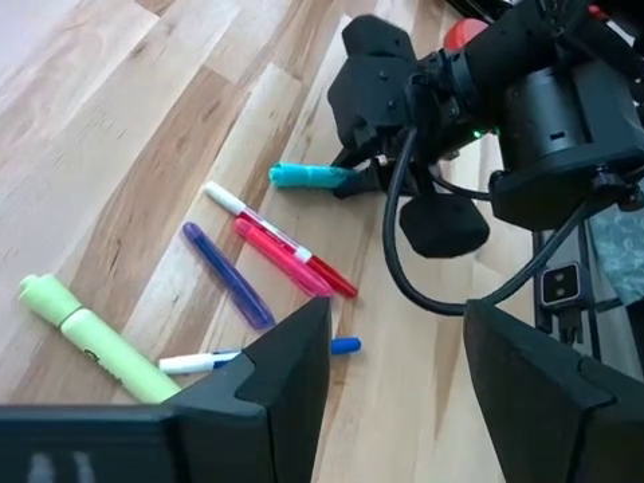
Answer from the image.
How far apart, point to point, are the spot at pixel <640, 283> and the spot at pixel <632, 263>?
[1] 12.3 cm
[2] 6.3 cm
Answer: 1
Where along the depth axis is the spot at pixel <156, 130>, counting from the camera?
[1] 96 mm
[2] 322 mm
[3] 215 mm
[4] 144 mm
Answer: 2
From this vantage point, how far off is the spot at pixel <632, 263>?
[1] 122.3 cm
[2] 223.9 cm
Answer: 2
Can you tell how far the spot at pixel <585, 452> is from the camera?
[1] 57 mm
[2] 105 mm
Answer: 1
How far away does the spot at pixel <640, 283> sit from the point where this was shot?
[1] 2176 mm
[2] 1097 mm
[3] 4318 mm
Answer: 1
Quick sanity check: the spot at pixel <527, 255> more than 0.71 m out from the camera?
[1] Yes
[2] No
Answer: 2
